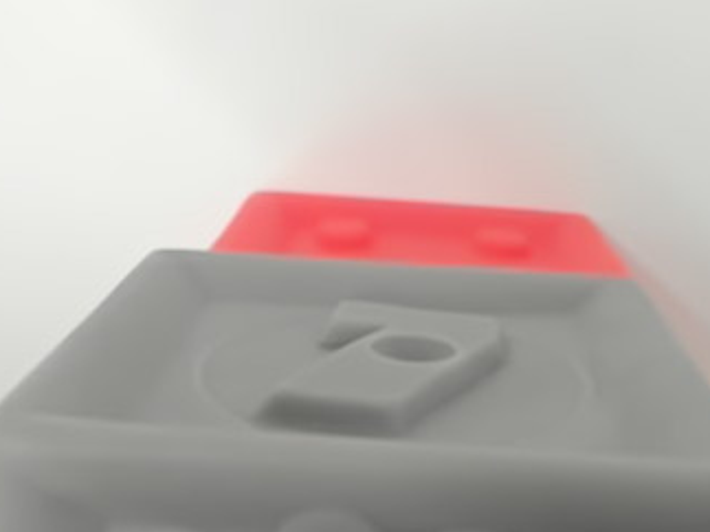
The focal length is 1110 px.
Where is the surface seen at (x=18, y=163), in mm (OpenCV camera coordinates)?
(-52, -16, 177)

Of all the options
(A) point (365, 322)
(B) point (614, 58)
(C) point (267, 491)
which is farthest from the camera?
(B) point (614, 58)

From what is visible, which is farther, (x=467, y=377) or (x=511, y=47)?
(x=511, y=47)

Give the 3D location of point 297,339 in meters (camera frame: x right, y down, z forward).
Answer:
(-0.005, 0.007, 0.103)

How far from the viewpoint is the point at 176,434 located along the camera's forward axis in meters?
0.076

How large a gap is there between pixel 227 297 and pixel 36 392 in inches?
1.28

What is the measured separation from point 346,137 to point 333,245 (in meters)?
0.031

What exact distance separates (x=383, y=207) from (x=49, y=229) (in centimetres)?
5.3

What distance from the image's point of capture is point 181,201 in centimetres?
17.7

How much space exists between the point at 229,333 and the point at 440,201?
0.254 feet

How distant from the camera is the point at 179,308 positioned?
107 mm

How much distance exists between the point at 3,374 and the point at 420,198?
0.245 ft

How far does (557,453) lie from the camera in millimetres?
76

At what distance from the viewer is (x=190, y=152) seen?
0.176 meters

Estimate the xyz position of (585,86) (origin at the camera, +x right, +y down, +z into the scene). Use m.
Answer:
(0.035, -0.027, 0.171)

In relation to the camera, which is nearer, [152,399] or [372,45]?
[152,399]

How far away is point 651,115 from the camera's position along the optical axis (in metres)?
0.171

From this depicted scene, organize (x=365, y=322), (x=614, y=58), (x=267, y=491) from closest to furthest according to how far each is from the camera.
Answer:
(x=267, y=491) < (x=365, y=322) < (x=614, y=58)

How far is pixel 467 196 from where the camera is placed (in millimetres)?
175

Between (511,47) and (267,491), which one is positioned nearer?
(267,491)

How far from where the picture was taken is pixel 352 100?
173mm

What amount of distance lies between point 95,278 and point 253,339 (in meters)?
0.085

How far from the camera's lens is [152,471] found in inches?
2.93
